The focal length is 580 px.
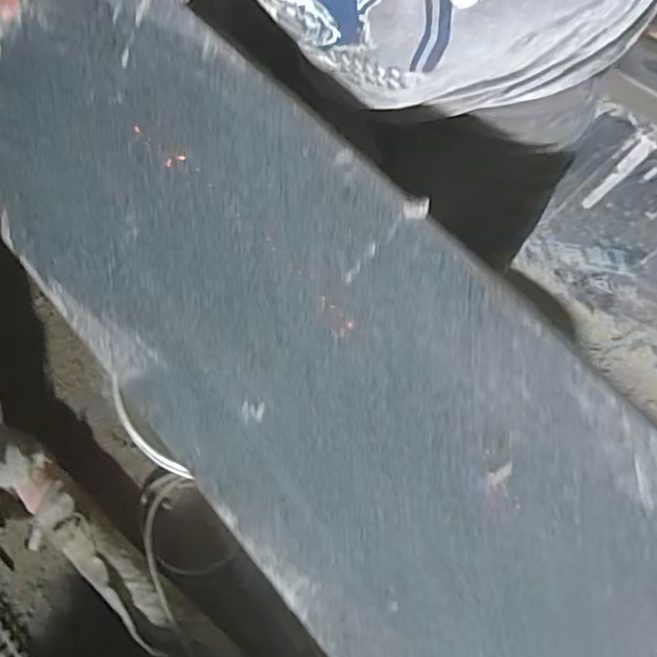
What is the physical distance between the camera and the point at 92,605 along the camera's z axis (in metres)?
1.066

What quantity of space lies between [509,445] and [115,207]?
0.422 metres

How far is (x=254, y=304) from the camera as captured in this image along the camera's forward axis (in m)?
0.530

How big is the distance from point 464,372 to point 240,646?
31.71 inches

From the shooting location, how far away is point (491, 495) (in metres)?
0.477

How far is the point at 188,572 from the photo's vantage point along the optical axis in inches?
41.70

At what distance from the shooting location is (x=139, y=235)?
0.570m

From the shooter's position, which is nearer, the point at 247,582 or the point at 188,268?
the point at 188,268

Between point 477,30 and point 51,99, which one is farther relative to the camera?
point 51,99

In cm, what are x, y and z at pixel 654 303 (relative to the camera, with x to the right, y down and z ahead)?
(55.5, -5.1, 117.5)

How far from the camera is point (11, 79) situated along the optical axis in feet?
1.930

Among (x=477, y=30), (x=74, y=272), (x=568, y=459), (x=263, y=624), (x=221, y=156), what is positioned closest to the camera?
(x=477, y=30)

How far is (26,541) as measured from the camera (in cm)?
105.5

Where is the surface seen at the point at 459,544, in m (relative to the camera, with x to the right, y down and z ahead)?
(0.096, 0.170, 0.509)

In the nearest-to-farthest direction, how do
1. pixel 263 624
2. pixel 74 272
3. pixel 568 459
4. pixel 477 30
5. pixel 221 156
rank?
pixel 477 30
pixel 568 459
pixel 221 156
pixel 74 272
pixel 263 624

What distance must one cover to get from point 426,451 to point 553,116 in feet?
0.972

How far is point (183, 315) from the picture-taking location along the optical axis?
1.894 ft

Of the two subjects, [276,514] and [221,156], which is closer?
[221,156]

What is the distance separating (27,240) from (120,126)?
0.243 metres

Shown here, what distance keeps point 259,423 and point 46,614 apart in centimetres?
77.7

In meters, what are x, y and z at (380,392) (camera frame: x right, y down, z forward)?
(0.036, 0.051, 0.495)

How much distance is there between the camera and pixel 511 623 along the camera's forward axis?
1.667 ft

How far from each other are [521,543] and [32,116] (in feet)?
2.049
